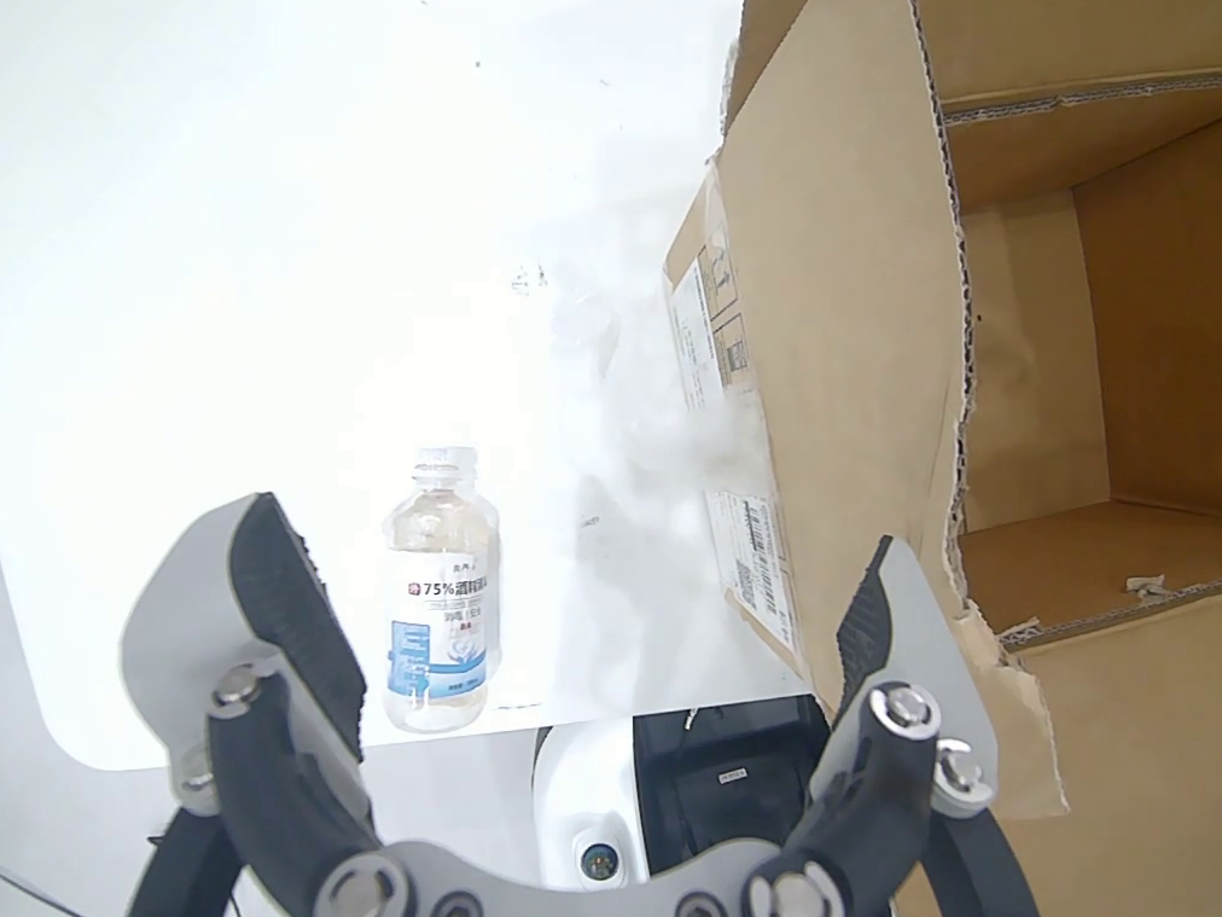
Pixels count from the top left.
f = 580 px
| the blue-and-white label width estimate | 5.7 centimeters |
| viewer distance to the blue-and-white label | 35.0 centimeters |
